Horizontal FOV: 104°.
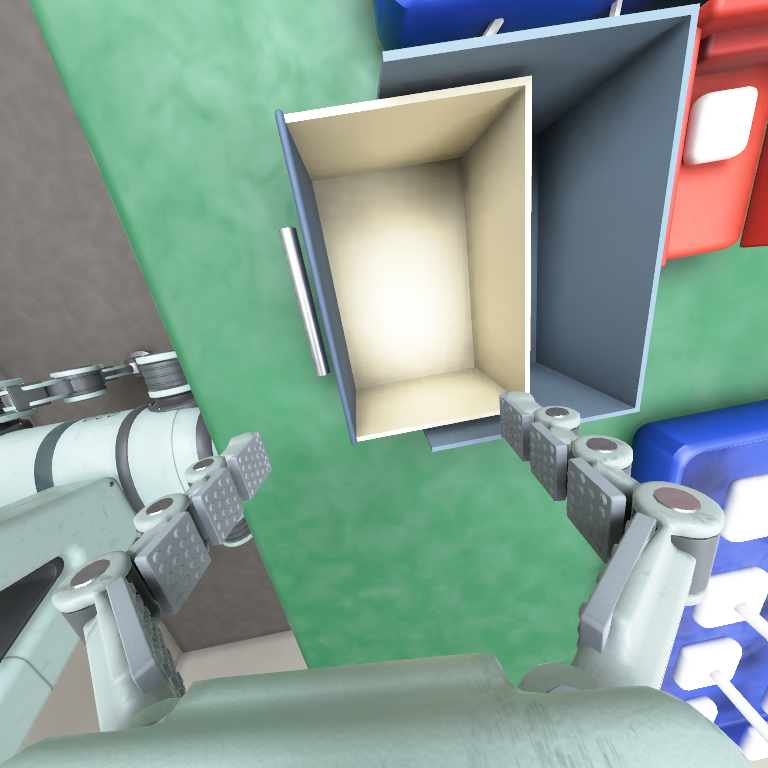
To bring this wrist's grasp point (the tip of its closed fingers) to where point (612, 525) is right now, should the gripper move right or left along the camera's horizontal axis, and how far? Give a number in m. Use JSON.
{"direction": "right", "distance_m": 0.059}

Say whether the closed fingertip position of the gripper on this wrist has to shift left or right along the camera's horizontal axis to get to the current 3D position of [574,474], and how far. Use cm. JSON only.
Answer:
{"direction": "right", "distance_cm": 5.7}

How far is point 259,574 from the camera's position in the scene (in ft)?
4.482

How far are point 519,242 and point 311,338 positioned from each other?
0.134 m

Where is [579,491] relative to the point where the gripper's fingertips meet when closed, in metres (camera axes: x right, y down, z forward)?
(0.057, 0.006, -0.063)

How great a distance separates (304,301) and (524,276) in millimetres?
129

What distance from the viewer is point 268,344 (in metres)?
0.258

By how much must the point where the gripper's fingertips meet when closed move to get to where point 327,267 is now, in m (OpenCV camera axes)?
(-0.038, -0.106, 0.062)

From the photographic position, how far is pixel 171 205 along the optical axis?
0.716 ft

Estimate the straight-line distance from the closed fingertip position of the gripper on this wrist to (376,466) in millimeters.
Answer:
173

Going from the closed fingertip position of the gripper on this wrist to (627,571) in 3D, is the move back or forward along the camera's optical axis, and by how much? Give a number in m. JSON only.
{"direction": "back", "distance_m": 0.092}

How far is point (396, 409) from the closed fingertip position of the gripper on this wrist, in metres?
0.071

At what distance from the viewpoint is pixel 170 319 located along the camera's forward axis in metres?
0.244

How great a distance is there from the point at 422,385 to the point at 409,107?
0.569 feet

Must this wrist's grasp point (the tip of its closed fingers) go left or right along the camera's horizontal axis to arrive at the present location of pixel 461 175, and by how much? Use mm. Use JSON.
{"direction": "right", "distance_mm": 59}

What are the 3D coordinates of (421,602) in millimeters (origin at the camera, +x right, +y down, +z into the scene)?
(48, 281, 385)

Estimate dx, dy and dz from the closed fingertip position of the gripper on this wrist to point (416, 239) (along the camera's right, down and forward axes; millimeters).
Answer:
(27, -137, 86)

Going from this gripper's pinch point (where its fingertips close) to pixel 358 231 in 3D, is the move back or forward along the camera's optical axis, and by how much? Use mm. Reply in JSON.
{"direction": "forward", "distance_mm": 80}

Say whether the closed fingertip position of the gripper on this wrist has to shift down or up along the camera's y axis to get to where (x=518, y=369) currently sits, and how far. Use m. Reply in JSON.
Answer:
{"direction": "up", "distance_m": 0.033}

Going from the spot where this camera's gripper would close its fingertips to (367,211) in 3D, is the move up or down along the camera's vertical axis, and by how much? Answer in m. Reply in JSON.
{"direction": "up", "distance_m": 0.153}
